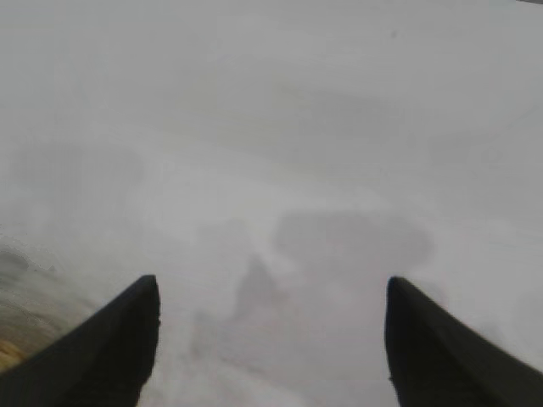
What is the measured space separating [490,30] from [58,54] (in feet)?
1.07

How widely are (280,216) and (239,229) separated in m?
0.03

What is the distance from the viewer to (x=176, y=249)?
11.69 inches

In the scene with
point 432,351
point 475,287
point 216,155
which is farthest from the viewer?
point 216,155

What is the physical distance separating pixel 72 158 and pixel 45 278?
0.09 meters

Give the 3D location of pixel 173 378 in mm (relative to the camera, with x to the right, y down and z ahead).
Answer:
(-63, 116, 276)

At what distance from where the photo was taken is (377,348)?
0.26 meters

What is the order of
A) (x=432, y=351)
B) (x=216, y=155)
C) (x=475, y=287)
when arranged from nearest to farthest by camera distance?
(x=432, y=351) → (x=475, y=287) → (x=216, y=155)

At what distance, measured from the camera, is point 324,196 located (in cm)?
28.9

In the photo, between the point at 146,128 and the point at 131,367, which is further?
the point at 146,128

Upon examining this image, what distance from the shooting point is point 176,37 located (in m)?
0.34

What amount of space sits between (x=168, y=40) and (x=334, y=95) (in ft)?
0.45

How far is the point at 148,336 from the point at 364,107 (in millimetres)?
233

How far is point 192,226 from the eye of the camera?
0.981ft

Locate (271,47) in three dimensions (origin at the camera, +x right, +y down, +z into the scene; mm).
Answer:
(-2, -109, 324)

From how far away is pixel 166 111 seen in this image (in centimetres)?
32.4

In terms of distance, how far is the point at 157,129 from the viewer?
1.057ft

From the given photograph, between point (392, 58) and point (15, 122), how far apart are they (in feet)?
0.95

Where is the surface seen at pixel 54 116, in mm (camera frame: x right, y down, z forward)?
(-169, -60, 339)

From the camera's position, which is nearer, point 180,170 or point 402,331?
point 402,331

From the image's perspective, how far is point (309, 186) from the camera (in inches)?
11.52

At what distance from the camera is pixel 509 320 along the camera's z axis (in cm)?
25.4

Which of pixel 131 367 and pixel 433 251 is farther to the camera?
pixel 433 251
